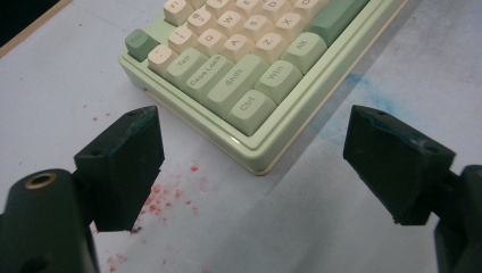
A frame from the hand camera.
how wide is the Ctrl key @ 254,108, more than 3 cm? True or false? false
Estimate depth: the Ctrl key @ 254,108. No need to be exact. about 12 cm
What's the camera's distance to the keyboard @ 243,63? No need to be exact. about 14 cm
